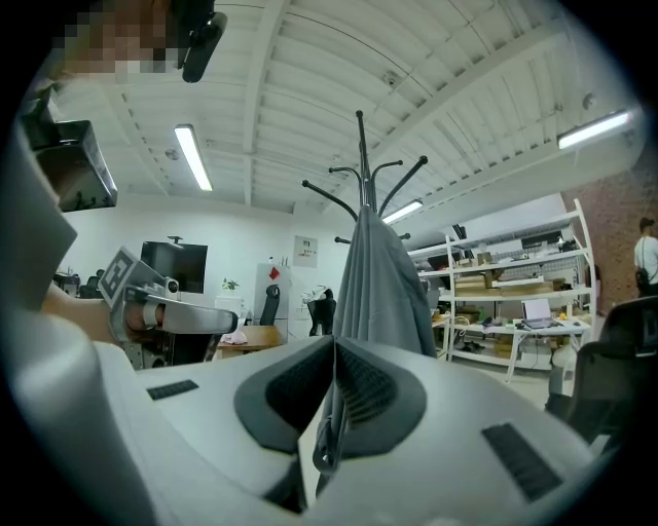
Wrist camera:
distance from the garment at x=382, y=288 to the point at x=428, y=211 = 3.56 m
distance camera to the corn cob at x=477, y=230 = No corn cob in view
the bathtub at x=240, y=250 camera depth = Not in this picture
